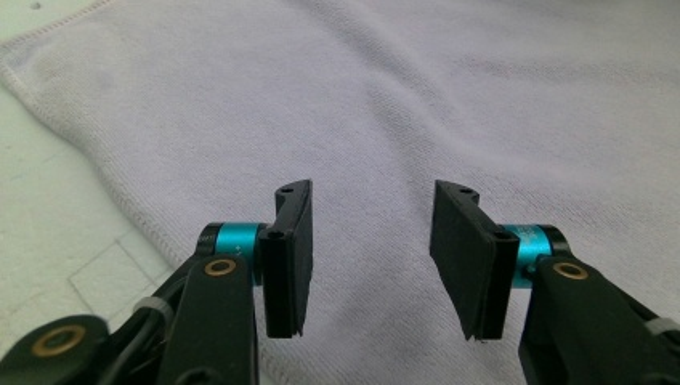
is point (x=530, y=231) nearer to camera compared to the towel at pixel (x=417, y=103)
Yes.
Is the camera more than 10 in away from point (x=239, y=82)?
No.
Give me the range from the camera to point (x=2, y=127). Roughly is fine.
6 in.
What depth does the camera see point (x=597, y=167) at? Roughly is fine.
6 in.
